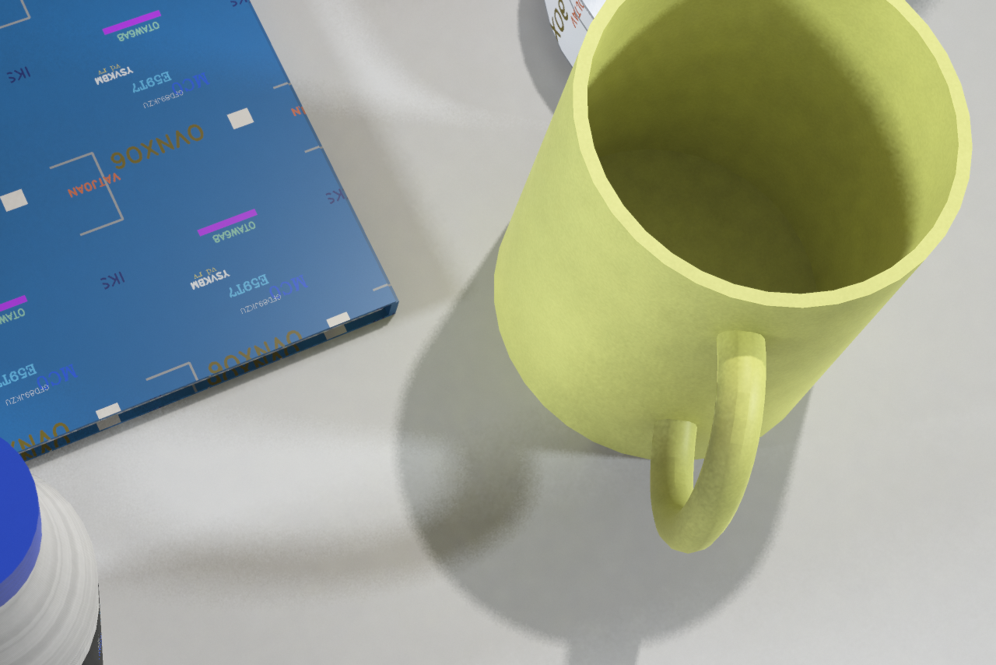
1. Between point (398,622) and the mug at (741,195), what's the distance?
around 142 mm
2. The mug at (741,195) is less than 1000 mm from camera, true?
yes
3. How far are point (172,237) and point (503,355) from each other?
around 85 mm
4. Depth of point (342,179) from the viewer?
around 527 mm
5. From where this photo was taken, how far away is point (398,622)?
around 489 mm
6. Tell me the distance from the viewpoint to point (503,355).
around 517 mm
